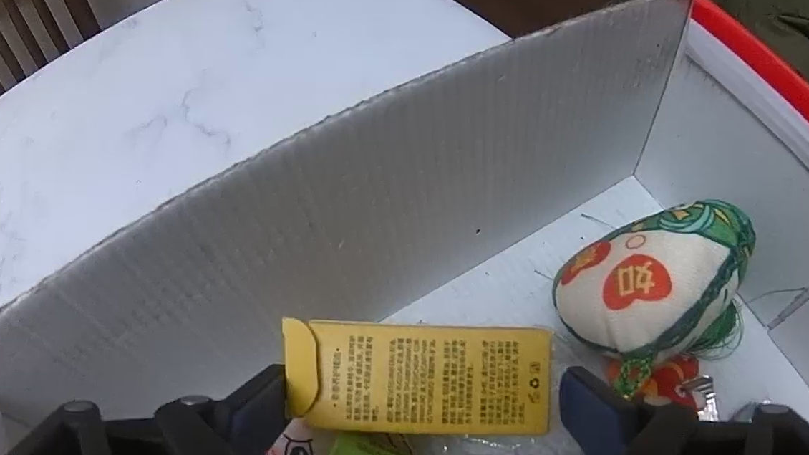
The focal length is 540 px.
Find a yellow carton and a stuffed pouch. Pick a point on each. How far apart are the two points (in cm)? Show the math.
Yellow carton: pixel (424, 378), depth ~ 13.8 cm
Stuffed pouch: pixel (650, 285), depth ~ 15.4 cm
Offset in the image plane ~ 7.2 cm
Depth offset = 15.4 - 13.8 = 1.6 cm
Straight-line distance = sqrt(offset in the image plane**2 + depth offset**2) = sqrt(7.2**2 + 1.6**2) = 7.4 cm
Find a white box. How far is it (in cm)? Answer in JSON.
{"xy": [328, 256], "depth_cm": 16.6}
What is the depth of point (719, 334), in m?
0.189
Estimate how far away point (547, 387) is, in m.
0.139
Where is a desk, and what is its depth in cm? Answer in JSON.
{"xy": [156, 106], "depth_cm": 29.4}
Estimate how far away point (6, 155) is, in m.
0.287
